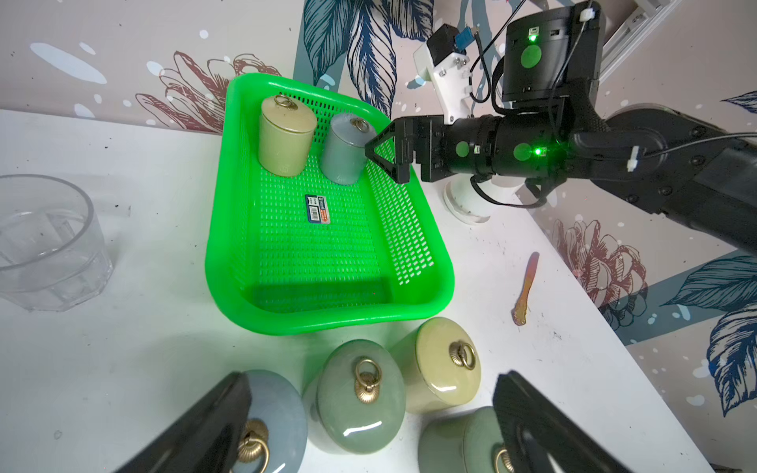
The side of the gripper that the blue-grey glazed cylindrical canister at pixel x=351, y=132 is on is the left.
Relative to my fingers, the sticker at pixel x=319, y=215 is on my left.
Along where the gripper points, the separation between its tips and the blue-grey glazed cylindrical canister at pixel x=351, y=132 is three hundred seventy-five millimetres.
